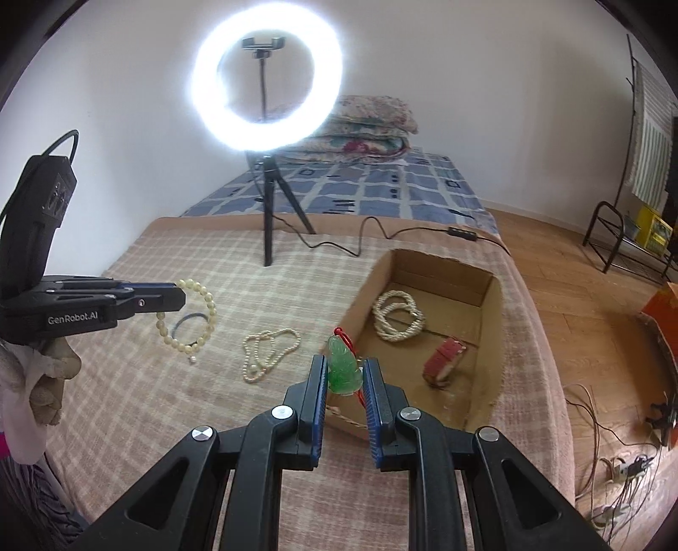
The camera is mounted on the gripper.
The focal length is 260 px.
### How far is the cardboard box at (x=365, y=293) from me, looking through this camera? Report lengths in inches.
around 12.7 inches

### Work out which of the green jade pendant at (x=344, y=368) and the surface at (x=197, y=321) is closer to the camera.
the green jade pendant at (x=344, y=368)

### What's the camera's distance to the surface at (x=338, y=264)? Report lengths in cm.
around 46.1 centimetres

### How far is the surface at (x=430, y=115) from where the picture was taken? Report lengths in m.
around 1.205 metres

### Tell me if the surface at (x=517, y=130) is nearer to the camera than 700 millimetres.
no

